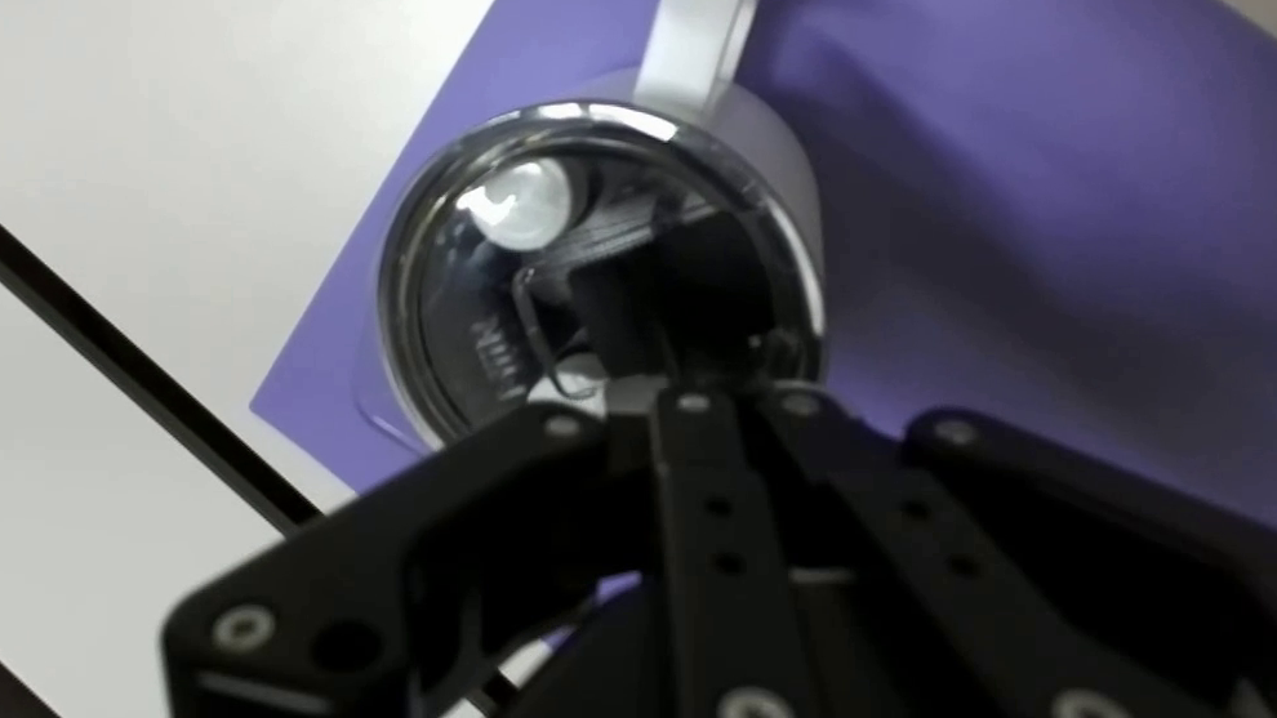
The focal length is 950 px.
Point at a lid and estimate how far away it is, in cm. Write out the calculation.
Position in the image: (597, 258)
Edges: (379, 295), (792, 221)
Size in pixels = √((792 - 379)² + (295 - 221)²) = 420 px
Actual size ≈ 8.0 cm
Depth = focal length × actual size / size in pixels = 950 × 8.0 / 420 = 18.1 cm
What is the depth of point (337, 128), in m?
0.291
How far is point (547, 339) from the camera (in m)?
0.191
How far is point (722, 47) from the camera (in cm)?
17.1
